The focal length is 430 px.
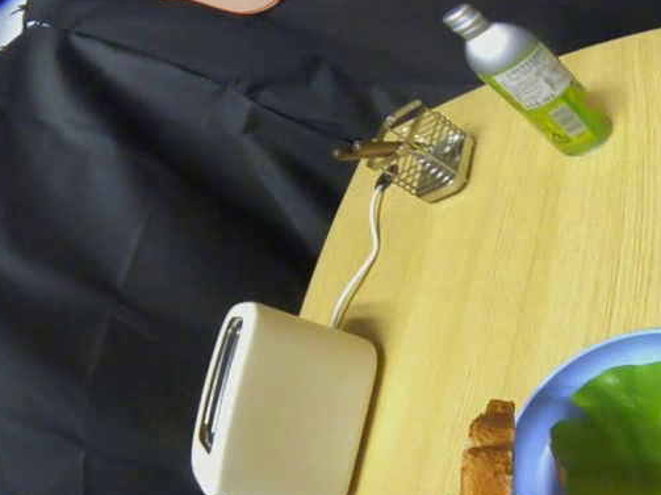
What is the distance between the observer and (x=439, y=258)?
18.27 inches

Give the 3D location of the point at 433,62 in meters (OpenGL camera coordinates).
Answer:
(0.162, 0.426, -0.770)

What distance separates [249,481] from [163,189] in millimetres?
871

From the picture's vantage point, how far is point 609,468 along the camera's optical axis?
17.3 centimetres

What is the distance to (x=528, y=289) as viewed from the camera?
0.330 m

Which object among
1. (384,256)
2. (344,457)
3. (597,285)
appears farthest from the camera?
(384,256)

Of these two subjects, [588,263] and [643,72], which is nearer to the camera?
[588,263]

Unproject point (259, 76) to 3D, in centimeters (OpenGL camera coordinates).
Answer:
(-21.7, 49.7, -102.3)

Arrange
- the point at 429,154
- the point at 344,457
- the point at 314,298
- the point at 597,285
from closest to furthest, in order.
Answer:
the point at 597,285 < the point at 344,457 < the point at 429,154 < the point at 314,298

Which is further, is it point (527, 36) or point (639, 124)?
point (639, 124)

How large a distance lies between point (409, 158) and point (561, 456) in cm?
37.0

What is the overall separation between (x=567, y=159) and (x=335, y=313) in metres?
0.372

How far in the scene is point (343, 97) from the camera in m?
1.048

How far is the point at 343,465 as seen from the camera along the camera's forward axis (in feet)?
1.302

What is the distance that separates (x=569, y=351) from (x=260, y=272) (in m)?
0.880

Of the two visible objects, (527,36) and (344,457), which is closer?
(527,36)

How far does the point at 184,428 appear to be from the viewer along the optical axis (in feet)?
2.695

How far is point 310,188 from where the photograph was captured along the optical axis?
3.840 ft

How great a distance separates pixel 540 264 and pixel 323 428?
0.912ft

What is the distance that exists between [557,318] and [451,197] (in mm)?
256

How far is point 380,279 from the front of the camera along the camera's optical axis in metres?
0.553

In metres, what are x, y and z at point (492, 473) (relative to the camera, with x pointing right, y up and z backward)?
(0.042, -0.073, -0.099)

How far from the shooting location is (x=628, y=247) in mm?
262
